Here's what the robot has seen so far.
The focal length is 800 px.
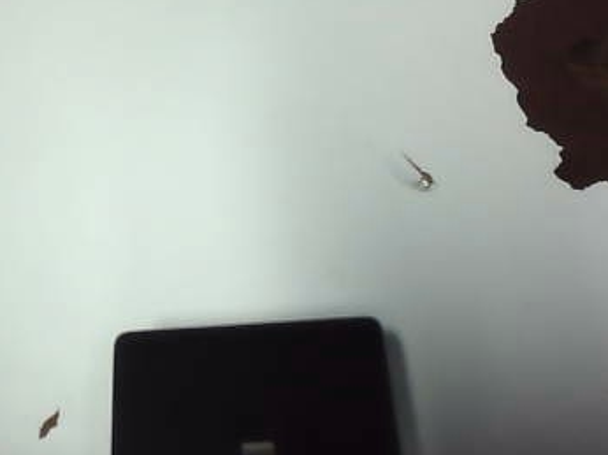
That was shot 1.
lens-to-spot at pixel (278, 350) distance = 12.7 centimetres
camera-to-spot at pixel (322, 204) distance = 16.2 centimetres
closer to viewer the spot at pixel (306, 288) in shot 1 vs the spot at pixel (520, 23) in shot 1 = the spot at pixel (306, 288) in shot 1
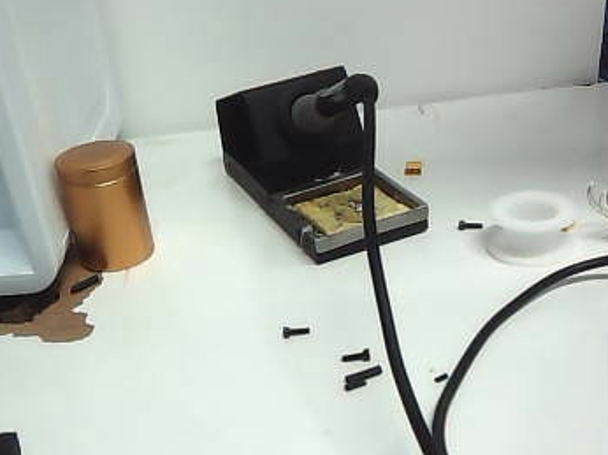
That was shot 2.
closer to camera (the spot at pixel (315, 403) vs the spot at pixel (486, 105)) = the spot at pixel (315, 403)
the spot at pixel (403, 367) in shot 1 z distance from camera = 14.8 centimetres
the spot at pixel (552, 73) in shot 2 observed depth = 66.7 centimetres
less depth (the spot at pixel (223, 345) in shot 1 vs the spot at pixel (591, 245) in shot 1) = the spot at pixel (223, 345) in shot 1
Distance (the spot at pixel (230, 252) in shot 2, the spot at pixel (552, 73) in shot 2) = 34.1 centimetres
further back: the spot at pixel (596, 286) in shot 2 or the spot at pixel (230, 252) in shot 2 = the spot at pixel (230, 252) in shot 2
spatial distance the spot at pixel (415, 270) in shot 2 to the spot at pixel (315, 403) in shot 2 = 11.9 centimetres
